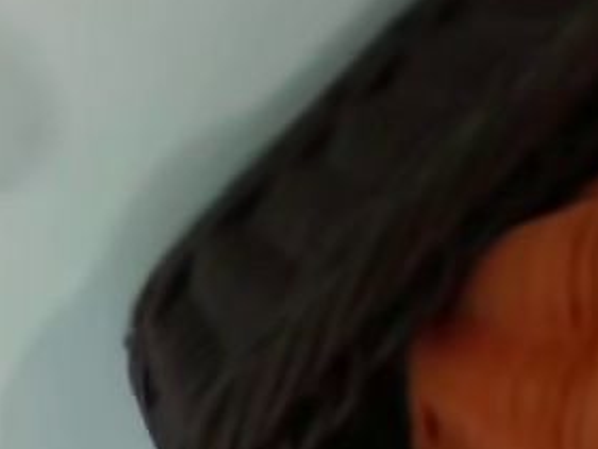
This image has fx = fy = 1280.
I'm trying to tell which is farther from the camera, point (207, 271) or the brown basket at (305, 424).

Point (207, 271)

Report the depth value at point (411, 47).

25.9 centimeters

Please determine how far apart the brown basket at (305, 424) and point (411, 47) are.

9.0 centimeters

